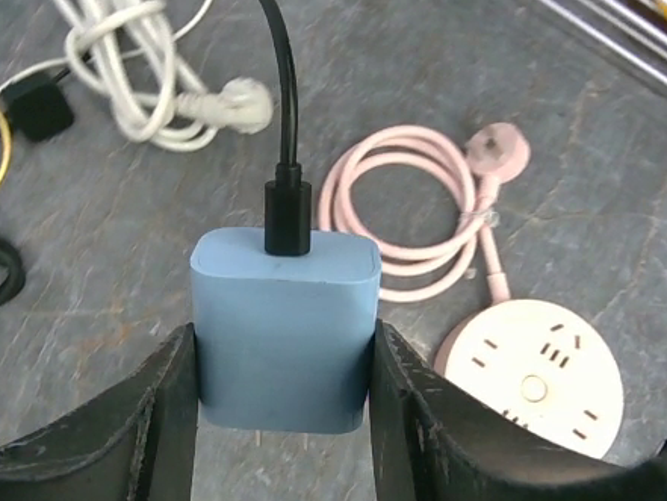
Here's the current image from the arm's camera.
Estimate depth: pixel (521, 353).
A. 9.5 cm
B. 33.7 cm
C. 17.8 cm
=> B. 33.7 cm
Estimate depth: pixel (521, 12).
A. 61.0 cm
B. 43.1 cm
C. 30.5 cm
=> B. 43.1 cm
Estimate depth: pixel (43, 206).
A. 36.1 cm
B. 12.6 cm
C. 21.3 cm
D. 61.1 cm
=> A. 36.1 cm
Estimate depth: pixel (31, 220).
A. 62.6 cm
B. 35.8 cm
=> B. 35.8 cm
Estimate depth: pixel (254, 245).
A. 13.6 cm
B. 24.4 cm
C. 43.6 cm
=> A. 13.6 cm
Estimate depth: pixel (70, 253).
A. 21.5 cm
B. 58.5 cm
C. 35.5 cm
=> C. 35.5 cm
